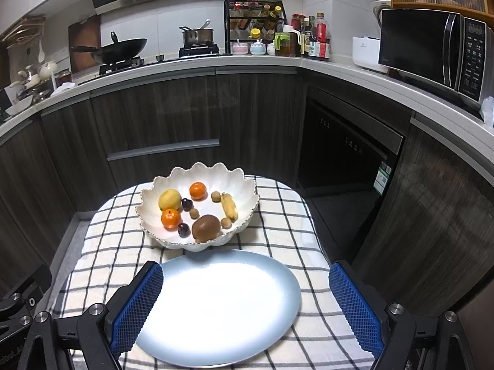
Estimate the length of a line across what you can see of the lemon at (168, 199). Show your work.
Physical size ≈ 5.6 cm
Edge pixels: (158, 199), (181, 199)
Apparent size = 181 − 158 = 23 px
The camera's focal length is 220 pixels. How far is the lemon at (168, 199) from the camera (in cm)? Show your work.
Distance from the camera = focal length × physical size ÷ apparent size = 220 × 5.6 ÷ 23 = 53.6 cm
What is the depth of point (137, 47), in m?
0.86
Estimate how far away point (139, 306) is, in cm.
8.1
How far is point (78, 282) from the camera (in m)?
0.36
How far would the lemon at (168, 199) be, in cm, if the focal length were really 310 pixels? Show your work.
Distance from the camera = focal length × physical size ÷ apparent size = 310 × 5.6 ÷ 23 = 75.5 cm
